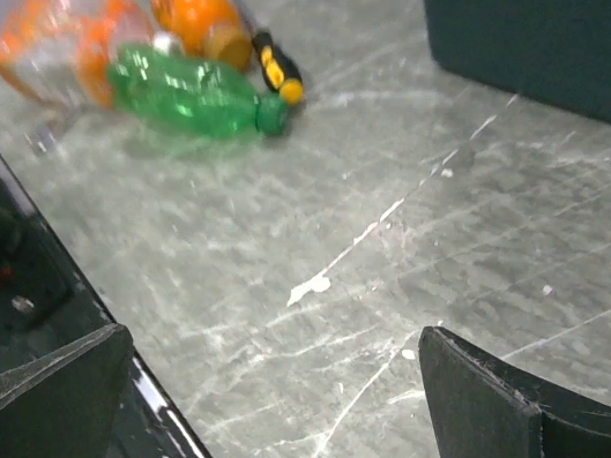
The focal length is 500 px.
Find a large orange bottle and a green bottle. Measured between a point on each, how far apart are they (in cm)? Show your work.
Large orange bottle: at (205, 23), depth ≈ 45.8 cm
Green bottle: at (188, 92), depth ≈ 42.2 cm
Difference in the image plane ≈ 7.8 cm
Depth difference = 45.8 − 42.2 = 3.6 cm
Straight-line distance = √(difference in the image plane² + depth difference²) = √(7.8² + 3.6²) = 8.6 cm
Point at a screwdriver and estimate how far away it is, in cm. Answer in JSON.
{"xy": [280, 69], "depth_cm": 42.5}
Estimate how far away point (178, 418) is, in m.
0.334
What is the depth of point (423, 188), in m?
0.367
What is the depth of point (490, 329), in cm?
30.8
